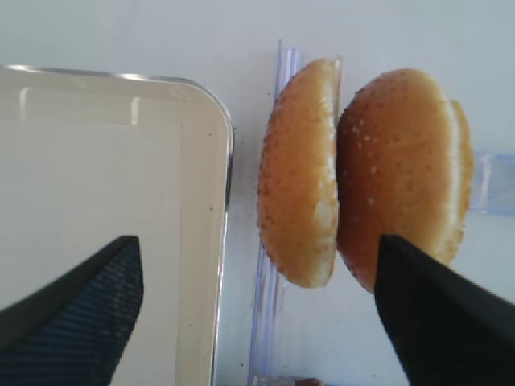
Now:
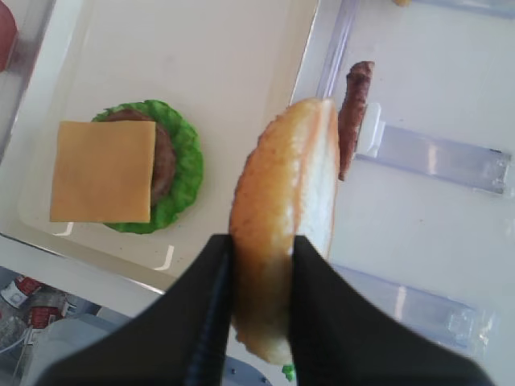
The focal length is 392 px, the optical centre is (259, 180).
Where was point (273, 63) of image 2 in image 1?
[175, 315]
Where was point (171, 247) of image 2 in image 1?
out of view
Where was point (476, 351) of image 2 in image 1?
out of view
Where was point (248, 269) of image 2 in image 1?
moved
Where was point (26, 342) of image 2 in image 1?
out of view
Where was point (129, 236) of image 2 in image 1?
out of view
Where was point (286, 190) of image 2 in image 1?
moved
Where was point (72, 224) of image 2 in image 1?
out of view
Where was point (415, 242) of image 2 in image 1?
out of view
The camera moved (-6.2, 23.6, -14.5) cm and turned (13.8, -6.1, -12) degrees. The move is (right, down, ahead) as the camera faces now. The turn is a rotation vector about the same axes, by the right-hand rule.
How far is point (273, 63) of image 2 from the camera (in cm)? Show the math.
Match in image 1: (175, 315)
Lens distortion: small
With the camera's turn undone = (175, 315) rotated by (-13.8, 6.1, 12) degrees = (172, 408)
Parallax in y = 408 − 63 = 345 px
Pixels from centre = 408 − 180 = 228 px
Depth = (focal length × move down − pixels from centre × move ahead) / parallax = (392 × 23.6 − 228 × (-14.5)) / 345 = (9251.2 − (-3306)) / 345 = 12557.2 / 345 = 36.4 cm
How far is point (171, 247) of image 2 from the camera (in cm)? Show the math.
Match in image 1: out of view, so can't triangulate
Estimated depth ≈ 36.4 cm
